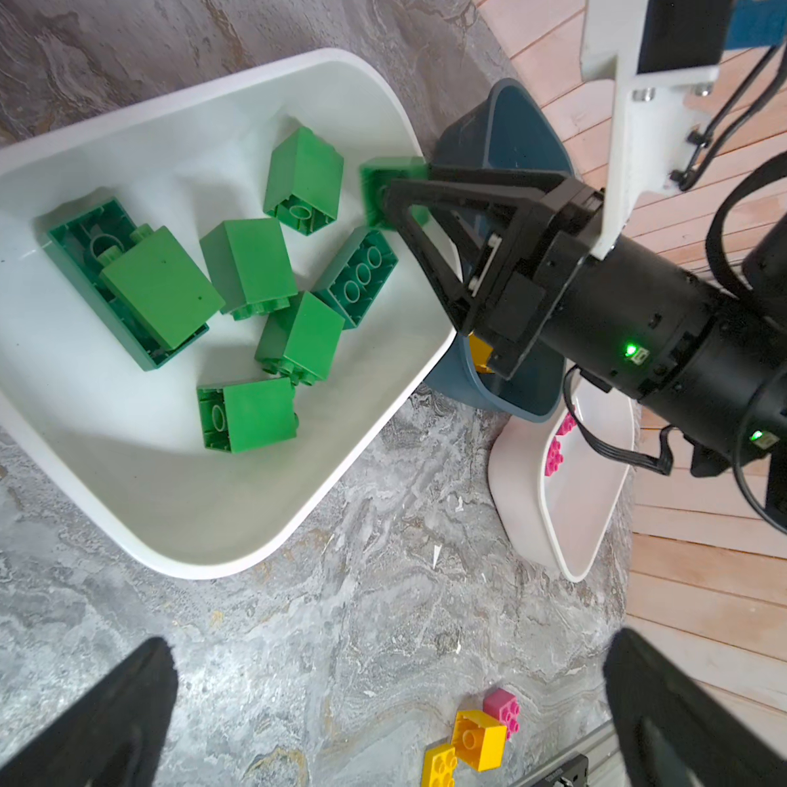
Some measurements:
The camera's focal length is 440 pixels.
Query: Please estimate how far the white container at column 193, row 551 lies ahead of the gripper tips along its pointing axis. No need to be exact.
Result: 8cm
Query: Hey, is the hand aimed at the white container at column 193, row 551 to within about 4cm?
Result: no
